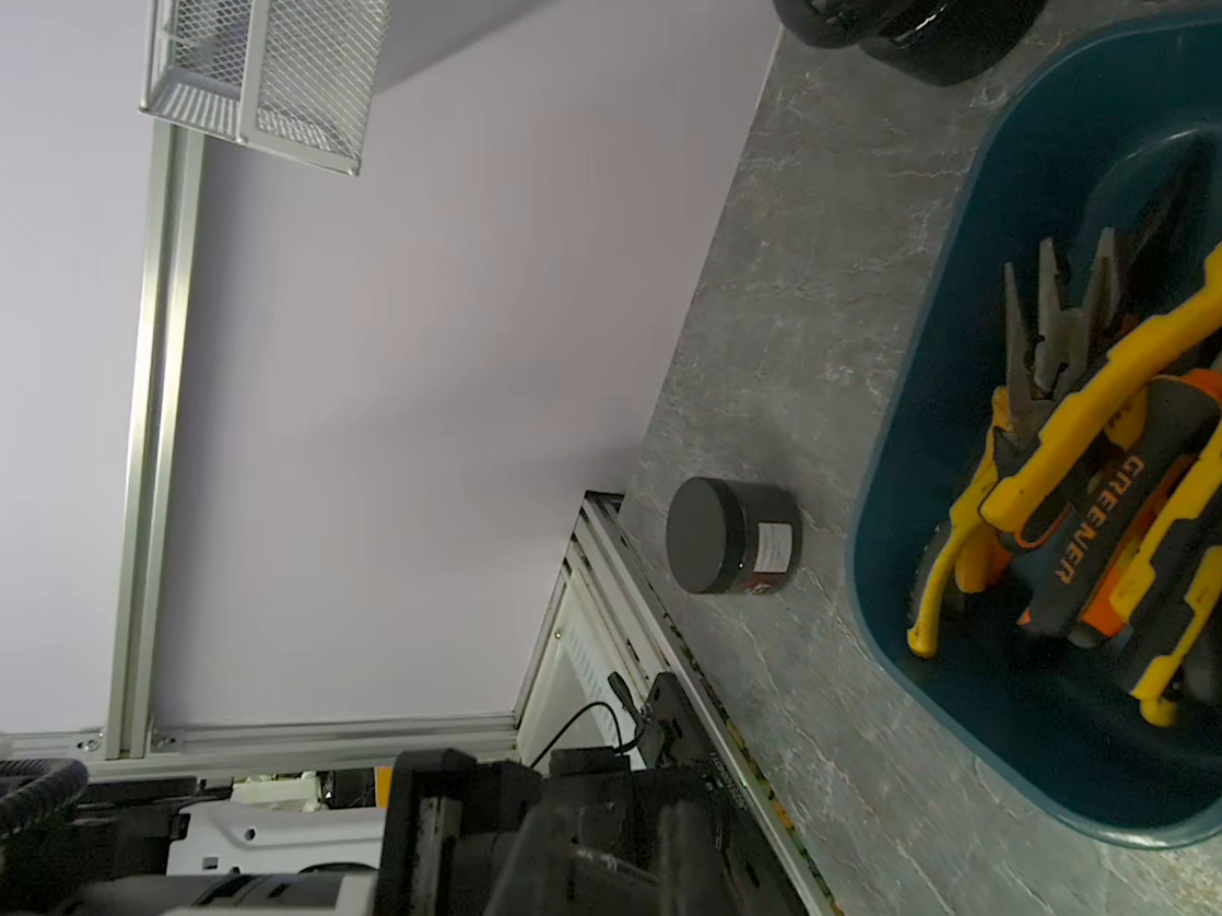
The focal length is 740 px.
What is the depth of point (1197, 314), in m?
0.236
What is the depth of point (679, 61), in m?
0.589
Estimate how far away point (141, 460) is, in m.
0.562
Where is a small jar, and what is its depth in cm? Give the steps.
Pixel: (731, 536)
Endpoints: (665, 534), (799, 537)
Size in pixels = sqrt((799 - 665)^2 + (537 - 534)^2) = 134 px
Actual size ≈ 8.3 cm
Distance from the camera = focal length * actual size / size in pixels = 740 * 8.3 / 134 = 45.8 cm
